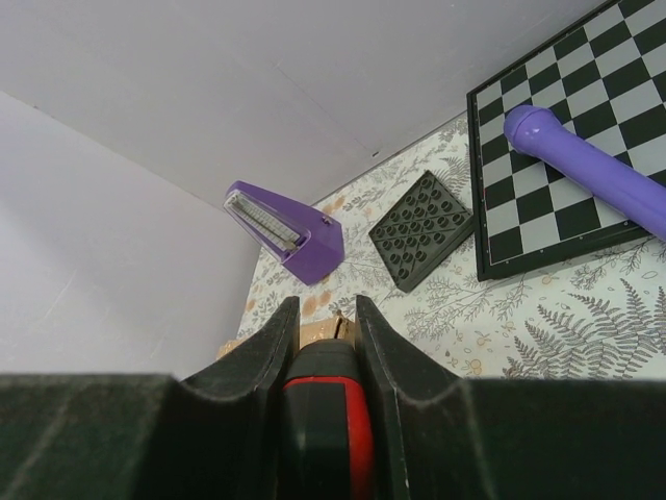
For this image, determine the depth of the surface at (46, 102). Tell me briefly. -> It's about 767 mm away.
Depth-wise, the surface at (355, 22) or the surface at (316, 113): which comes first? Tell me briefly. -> Looks like the surface at (355, 22).
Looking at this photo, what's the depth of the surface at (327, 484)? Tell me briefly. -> That's 70 mm.
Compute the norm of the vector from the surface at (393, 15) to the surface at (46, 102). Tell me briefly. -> I get 667 mm.
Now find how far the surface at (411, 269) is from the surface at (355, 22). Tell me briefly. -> Estimated: 344 mm.
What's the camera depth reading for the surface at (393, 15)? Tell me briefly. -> About 537 mm.
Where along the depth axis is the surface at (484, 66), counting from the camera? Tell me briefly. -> Maybe 576 mm.
